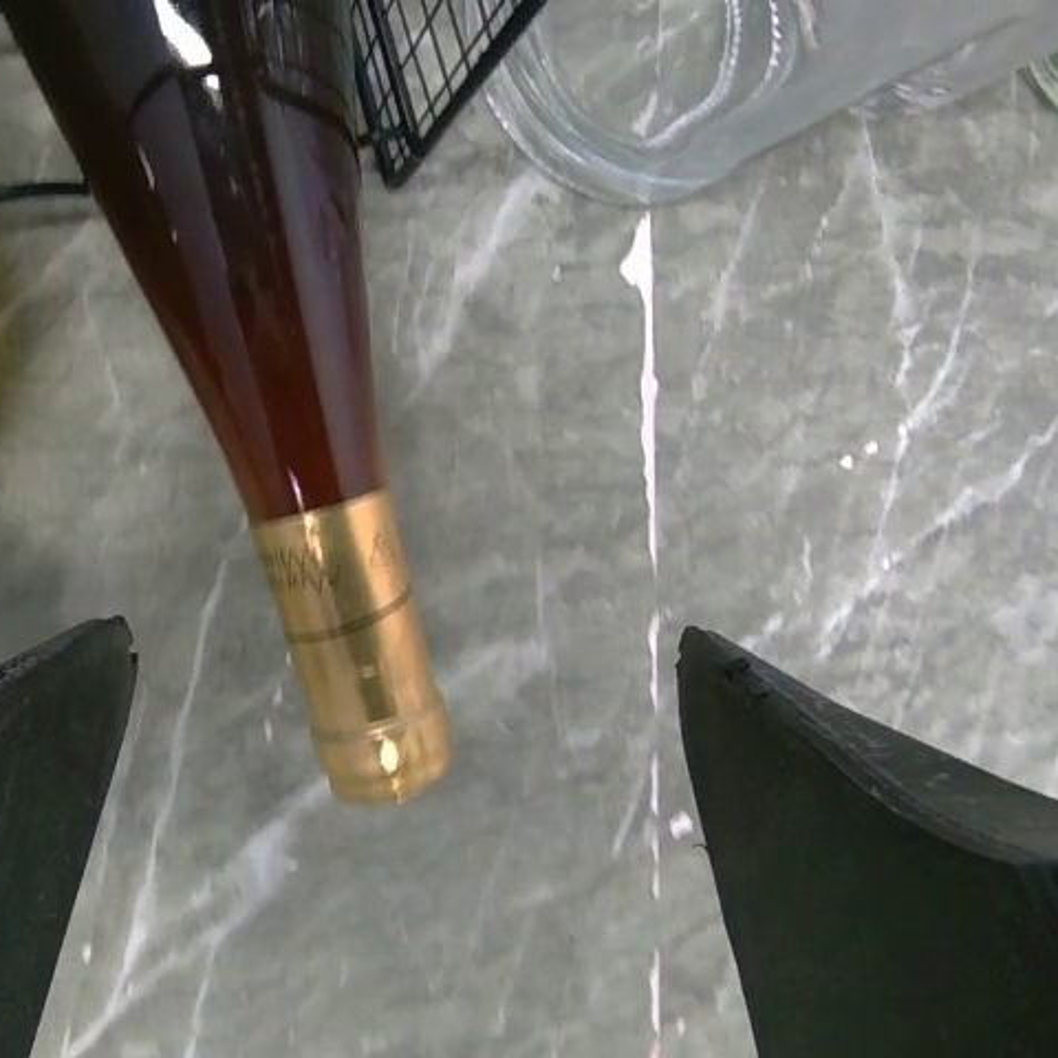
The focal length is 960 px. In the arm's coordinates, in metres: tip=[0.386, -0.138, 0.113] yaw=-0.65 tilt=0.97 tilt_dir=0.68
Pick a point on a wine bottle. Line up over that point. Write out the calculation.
Wine bottle: pixel (192, 87)
Spot straight below the gripper: (338, 629)
Gap right in the image ≈ -0.032 m
Gap up in the image ≈ 0.098 m
Image right, in the arm's axes = (cos(yaw), sin(yaw)) = (cos(-0.65), sin(-0.65)) = (0.796, -0.605)
Image up, in the arm's axes = (-sin(yaw), cos(yaw)) = (0.605, 0.796)
Move = gap right × image right + gap up × image up = -0.032 × (0.796, -0.605) + 0.098 × (0.605, 0.796) = (0.034, 0.097) m
Goal = tip + move = (0.386, -0.138) + (0.034, 0.097) = (0.420, -0.041) m
Length of the move = √(0.034² + 0.097²) = 0.103 m
Lined up to begin with (within 0.02 m)? 0.103 ≥ 0.02, so no
